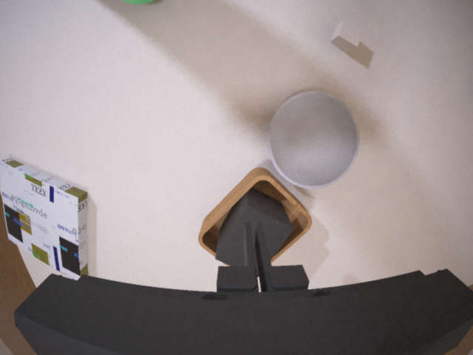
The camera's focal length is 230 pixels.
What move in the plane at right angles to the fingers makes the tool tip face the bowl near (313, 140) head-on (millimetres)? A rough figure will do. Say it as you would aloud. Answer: right by seventy-three millimetres, up by forty-two millimetres
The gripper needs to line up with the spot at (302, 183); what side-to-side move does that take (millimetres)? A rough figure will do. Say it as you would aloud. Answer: right by fifty-nine millimetres
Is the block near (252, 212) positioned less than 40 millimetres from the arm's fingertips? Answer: no
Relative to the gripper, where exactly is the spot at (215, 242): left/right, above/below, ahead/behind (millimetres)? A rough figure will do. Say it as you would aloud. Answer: left by thirty-two millimetres, down by seventy-one millimetres, forward by one hundred eleven millimetres
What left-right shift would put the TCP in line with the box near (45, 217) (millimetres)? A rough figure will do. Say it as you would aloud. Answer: left by two hundred seventy-four millimetres
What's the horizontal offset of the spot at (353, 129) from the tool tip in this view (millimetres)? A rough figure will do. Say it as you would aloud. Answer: right by one hundred twelve millimetres
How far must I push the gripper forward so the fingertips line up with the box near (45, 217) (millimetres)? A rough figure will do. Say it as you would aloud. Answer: one hundred nine millimetres
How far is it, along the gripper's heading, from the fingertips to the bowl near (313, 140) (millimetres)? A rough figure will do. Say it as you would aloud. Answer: one hundred twenty-one millimetres
